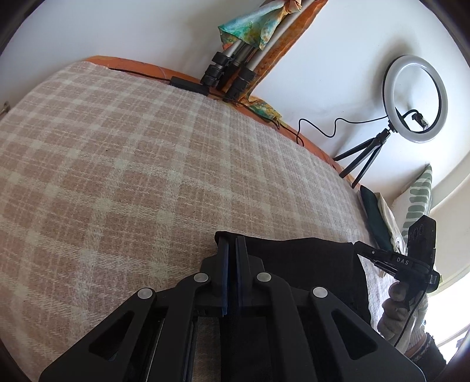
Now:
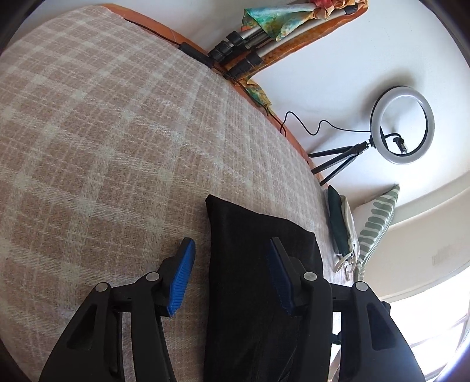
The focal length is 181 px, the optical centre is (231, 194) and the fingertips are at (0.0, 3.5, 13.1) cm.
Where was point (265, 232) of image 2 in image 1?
[293, 258]
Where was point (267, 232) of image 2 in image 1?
[296, 258]
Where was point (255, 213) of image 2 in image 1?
[273, 239]
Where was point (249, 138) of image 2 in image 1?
[261, 158]
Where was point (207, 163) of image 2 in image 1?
[211, 196]
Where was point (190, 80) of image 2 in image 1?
[185, 113]
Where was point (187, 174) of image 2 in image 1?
[189, 212]
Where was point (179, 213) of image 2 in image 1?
[184, 254]
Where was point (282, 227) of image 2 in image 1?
[312, 248]
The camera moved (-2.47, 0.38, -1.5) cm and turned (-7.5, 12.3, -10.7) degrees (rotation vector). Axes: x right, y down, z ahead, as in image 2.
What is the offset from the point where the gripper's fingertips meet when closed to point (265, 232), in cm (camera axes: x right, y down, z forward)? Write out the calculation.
Same point in image 1: (293, 258)
Lens distortion: too large to triangulate
Estimated depth ≈ 17.4 cm
Right of the camera = (x - centre x) · depth / focal length = (265 - 231) · 17.4 / 181 = 3.3 cm
Down from the camera = (y - centre y) · depth / focal length = (232 - 194) · 17.4 / 181 = 3.7 cm
From the fingertips = (right, down, depth) - fingertips = (3.3, 3.7, 17.4) - (0.0, 3.5, 13.1) = (3.3, 0.2, 4.3) cm
Is that point where the fingertips would close? no
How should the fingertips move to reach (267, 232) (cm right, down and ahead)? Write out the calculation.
Same point in image 1: (296, 258)
Lens distortion: too large to triangulate
Estimated depth ≈ 17.7 cm
Right of the camera = (x - centre x) · depth / focal length = (267 - 231) · 17.7 / 181 = 3.5 cm
Down from the camera = (y - centre y) · depth / focal length = (232 - 194) · 17.7 / 181 = 3.7 cm
From the fingertips = (right, down, depth) - fingertips = (3.5, 3.7, 17.7) - (0.0, 3.5, 13.1) = (3.5, 0.2, 4.6) cm
Is that point where the fingertips would close? no
